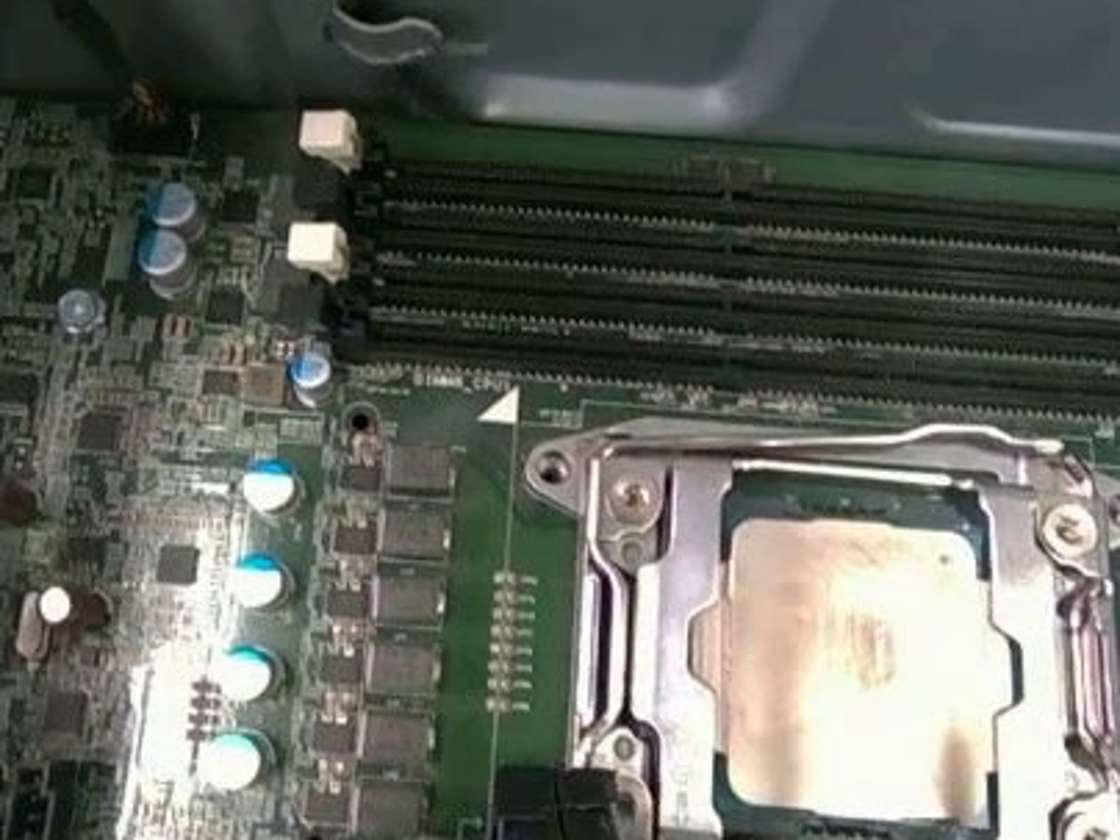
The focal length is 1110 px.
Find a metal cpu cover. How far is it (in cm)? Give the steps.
Location: (880, 661)
Endpoints: (577, 674), (1117, 684)
Apparent size = √((1117 − 577)² + (684 − 674)²) = 540 px
True size ≈ 8.3 cm
Distance from the camera = focal length × true size / apparent size = 1110 × 8.3 / 540 = 17.1 cm
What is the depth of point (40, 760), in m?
0.167
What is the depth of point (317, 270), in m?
0.177
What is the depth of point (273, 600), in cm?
16.7
